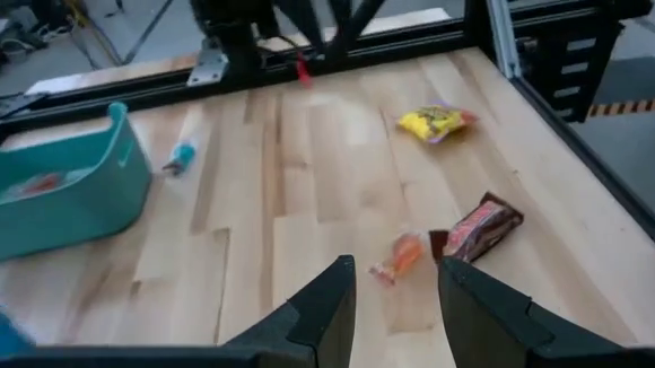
fingers to the dark brown candy bar at 480,230 how far
Tell me briefly.
Answer: Close to 205 mm.
